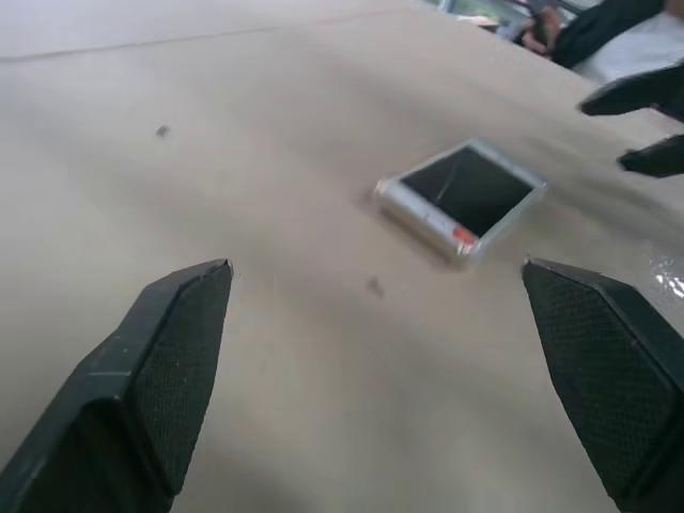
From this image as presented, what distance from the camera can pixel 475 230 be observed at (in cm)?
20.5

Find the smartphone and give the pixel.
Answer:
(462, 192)

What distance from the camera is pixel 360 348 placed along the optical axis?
14.7 centimetres

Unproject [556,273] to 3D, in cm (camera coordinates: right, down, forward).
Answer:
(4.4, 0.3, 8.7)

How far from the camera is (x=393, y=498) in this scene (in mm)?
112

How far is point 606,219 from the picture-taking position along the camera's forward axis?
11.08 inches

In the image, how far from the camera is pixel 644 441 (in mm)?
61

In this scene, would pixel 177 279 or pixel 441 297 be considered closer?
pixel 177 279

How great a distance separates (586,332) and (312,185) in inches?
6.08

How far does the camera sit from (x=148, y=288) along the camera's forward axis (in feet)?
0.247

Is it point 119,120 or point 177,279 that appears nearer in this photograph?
point 177,279

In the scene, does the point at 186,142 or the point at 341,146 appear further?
the point at 341,146

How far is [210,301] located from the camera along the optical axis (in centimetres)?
8.5

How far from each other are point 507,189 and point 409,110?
96 mm

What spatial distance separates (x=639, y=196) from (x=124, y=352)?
0.379 meters

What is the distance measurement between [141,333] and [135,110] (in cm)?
17.3

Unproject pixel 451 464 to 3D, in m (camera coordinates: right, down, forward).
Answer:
(0.032, 0.061, 0.123)

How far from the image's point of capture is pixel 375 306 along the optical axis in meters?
0.164
